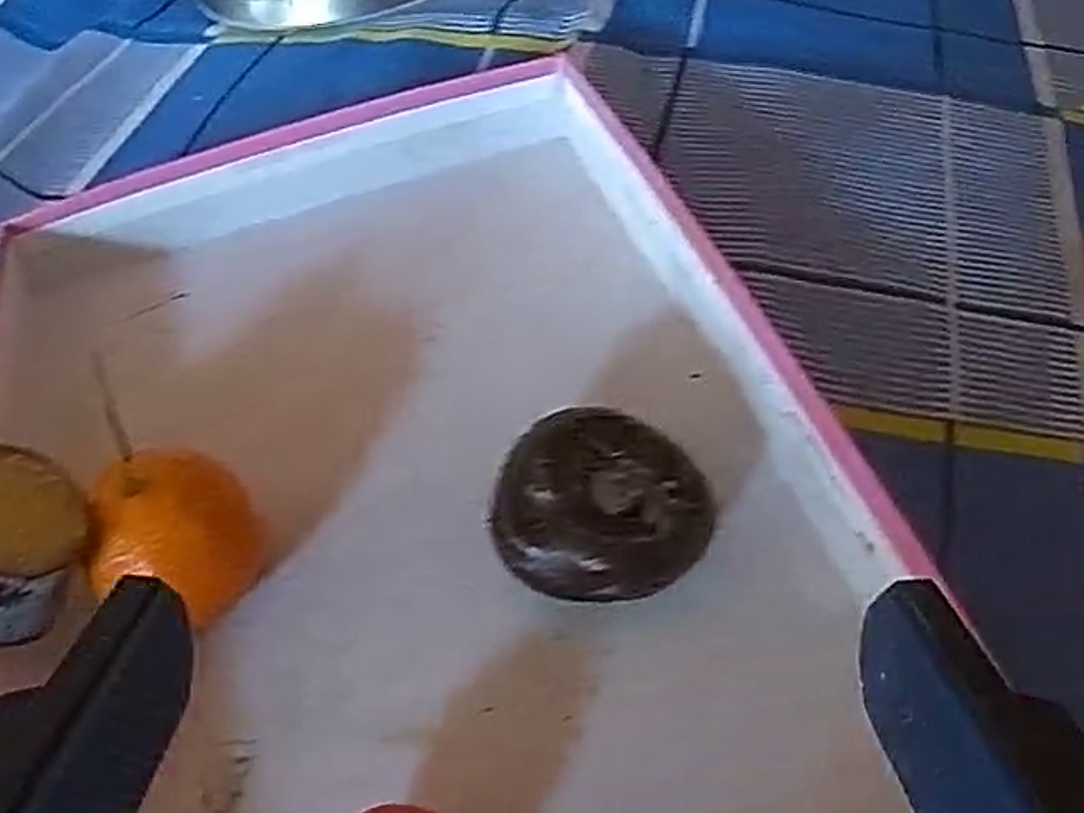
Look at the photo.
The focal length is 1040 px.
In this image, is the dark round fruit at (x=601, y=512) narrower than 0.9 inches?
no
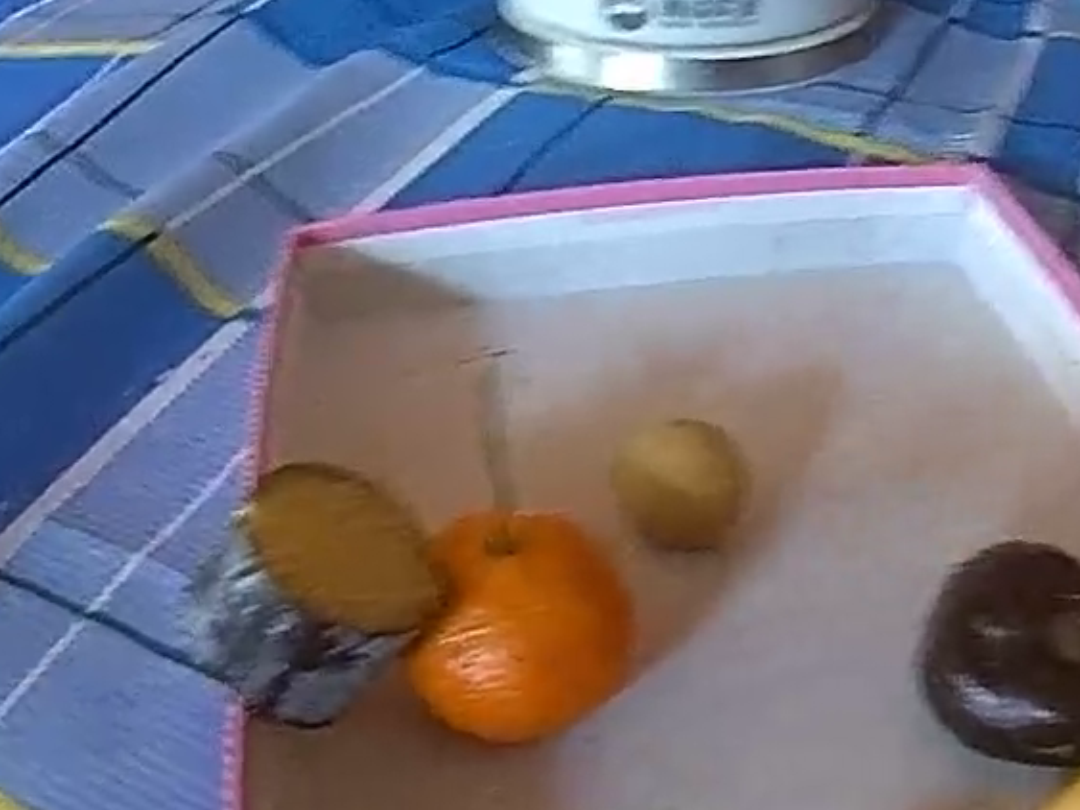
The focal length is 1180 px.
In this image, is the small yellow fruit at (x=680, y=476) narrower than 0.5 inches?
no
